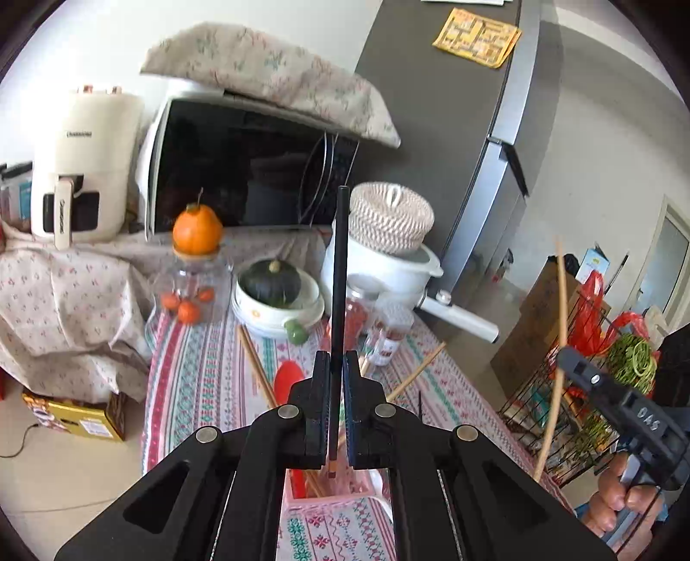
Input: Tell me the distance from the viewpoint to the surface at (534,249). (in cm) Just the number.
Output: 224.9
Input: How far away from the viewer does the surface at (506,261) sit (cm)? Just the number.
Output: 245.2
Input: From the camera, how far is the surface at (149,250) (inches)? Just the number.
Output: 16.3
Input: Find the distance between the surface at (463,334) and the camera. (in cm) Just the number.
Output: 137.8
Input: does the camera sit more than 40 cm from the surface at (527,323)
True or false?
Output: True.
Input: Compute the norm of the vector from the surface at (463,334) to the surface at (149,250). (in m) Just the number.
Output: 1.487
